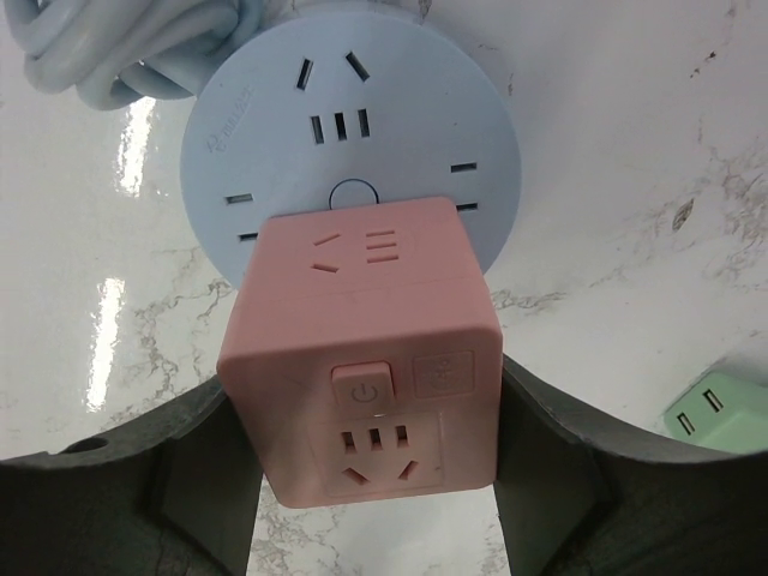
Question: How much left-right adjustment before the fingers are lined up with the teal power strip? Use centimeters. Format: JSON Use signs: + is left.
Answer: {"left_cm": -16.1}

